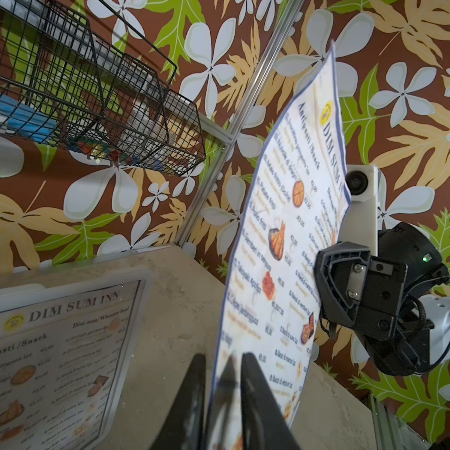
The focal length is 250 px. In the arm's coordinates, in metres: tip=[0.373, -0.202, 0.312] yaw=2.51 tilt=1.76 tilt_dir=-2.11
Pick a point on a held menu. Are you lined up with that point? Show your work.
Held menu: pixel (281, 248)
Where the gripper would land if it went straight down: (226, 364)
Error right in the picture ~ 0.011 m
Error up in the picture ~ 0.039 m
Picture right, in the arm's axes = (cos(yaw), sin(yaw)) = (cos(2.51), sin(2.51)) = (-0.807, 0.590)
Picture up, in the arm's axes = (-sin(yaw), cos(yaw)) = (-0.590, -0.807)
Move = error right * picture right + error up * picture up = 0.011 * (-0.807, 0.590) + 0.039 * (-0.590, -0.807) = (-0.032, -0.025) m
Goal = tip + move = (0.373, -0.202) + (-0.032, -0.025) = (0.341, -0.227) m
Length of the move = sqrt((-0.032)**2 + (-0.025)**2) = 0.041 m
Lined up (within 0.02 m)? 0.041 >= 0.02, so no
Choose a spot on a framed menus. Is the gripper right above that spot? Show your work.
Framed menus: pixel (42, 358)
Where the gripper would land if it went straight down: (226, 364)
Error right in the picture ~ -0.098 m
Error up in the picture ~ 0.093 m
Picture right, in the arm's axes = (cos(yaw), sin(yaw)) = (cos(2.51), sin(2.51)) = (-0.807, 0.590)
Picture up, in the arm's axes = (-sin(yaw), cos(yaw)) = (-0.590, -0.807)
Move = error right * picture right + error up * picture up = -0.098 * (-0.807, 0.590) + 0.093 * (-0.590, -0.807) = (0.024, -0.133) m
Goal = tip + move = (0.373, -0.202) + (0.024, -0.133) = (0.397, -0.335) m
Length of the move = sqrt(0.024**2 + (-0.133)**2) = 0.135 m
Lined up (within 0.02 m)? 0.135 >= 0.02, so no
